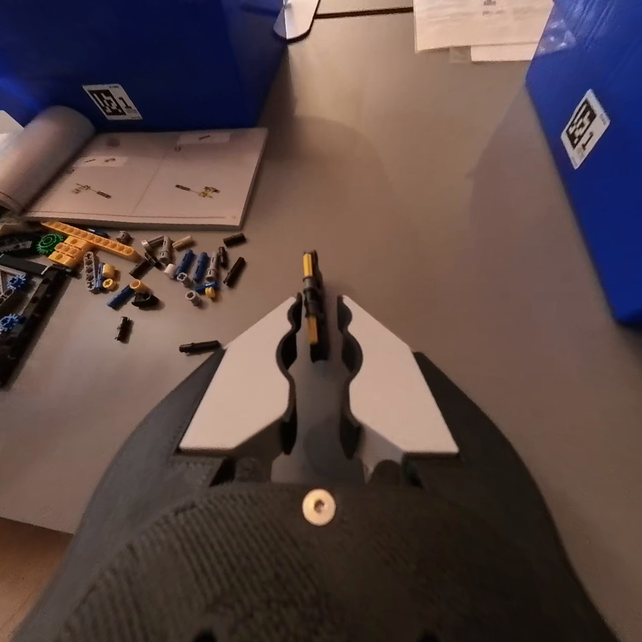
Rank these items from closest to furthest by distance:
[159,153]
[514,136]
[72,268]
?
[72,268]
[514,136]
[159,153]

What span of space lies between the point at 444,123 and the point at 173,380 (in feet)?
1.013

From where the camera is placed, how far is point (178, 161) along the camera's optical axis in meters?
0.252

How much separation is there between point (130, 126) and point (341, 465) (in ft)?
1.228

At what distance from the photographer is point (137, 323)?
18.5 cm

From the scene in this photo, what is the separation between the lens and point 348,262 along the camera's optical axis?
0.190m

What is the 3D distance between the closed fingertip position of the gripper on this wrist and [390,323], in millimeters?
48

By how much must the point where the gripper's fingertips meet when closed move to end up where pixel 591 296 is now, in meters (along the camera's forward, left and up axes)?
(0.010, -0.163, 0.000)

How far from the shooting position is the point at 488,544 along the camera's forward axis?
0.149ft

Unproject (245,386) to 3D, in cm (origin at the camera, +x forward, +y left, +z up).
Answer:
(8.0, 2.2, -1.9)

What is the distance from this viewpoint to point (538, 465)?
0.129 metres

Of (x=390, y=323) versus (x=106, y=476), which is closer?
(x=106, y=476)

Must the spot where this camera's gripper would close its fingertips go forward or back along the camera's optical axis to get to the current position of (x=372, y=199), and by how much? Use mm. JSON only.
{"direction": "forward", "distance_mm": 62}

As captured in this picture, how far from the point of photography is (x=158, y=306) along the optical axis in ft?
0.621

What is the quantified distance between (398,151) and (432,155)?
0.029 metres

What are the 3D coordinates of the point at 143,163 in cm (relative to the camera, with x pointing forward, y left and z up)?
(25.4, 16.7, 14.9)

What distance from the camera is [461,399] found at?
76 millimetres

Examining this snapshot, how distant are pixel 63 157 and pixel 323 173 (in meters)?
0.247

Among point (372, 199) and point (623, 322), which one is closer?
point (623, 322)

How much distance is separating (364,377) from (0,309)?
268mm

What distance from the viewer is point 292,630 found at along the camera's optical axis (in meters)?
0.037

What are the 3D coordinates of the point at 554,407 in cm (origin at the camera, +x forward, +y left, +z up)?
(13.9, -12.0, -4.4)

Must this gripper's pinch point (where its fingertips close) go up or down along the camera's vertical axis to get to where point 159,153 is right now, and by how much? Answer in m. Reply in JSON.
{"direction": "up", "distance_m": 0.146}

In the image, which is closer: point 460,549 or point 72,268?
point 460,549

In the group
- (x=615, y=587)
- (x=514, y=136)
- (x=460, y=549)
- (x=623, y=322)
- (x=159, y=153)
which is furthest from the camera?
(x=159, y=153)

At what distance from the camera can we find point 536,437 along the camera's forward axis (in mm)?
134
